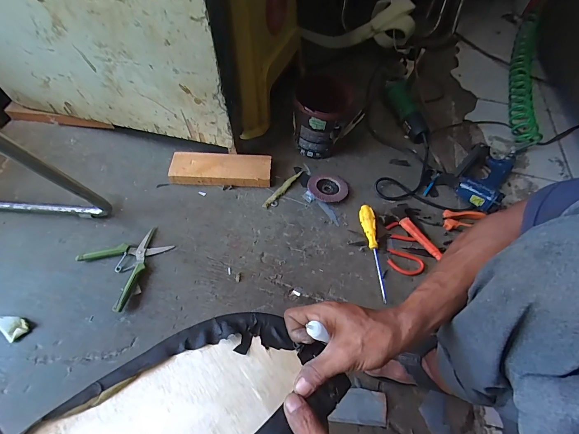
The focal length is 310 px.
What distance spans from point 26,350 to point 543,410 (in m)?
0.731

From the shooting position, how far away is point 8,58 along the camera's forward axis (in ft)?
2.137

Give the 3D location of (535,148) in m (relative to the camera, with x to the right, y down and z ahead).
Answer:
(0.687, -0.190, 0.856)

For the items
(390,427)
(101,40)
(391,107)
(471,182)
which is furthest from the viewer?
(391,107)

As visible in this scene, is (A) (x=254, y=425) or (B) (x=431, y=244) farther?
(B) (x=431, y=244)

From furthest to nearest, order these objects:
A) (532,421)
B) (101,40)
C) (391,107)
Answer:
(391,107), (101,40), (532,421)

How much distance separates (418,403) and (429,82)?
2.949 feet

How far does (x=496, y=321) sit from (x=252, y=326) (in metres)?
0.235

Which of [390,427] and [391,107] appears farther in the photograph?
[391,107]

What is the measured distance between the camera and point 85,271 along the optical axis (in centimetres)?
61.3

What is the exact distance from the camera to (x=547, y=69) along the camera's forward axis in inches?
41.31

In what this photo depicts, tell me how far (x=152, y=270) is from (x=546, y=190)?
65.2cm

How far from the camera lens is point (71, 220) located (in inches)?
26.24

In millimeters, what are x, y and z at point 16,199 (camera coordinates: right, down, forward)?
(-609, -38, 685)

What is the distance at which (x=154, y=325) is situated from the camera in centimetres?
56.7

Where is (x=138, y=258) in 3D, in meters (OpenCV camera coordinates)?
(-0.310, 0.086, 0.631)

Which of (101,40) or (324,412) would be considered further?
(101,40)

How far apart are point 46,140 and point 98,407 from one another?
2.522 ft

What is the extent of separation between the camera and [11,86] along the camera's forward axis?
2.384ft

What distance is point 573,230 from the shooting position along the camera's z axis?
0.207m

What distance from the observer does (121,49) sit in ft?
1.857

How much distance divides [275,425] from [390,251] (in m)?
0.469

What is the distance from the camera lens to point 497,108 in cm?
95.3
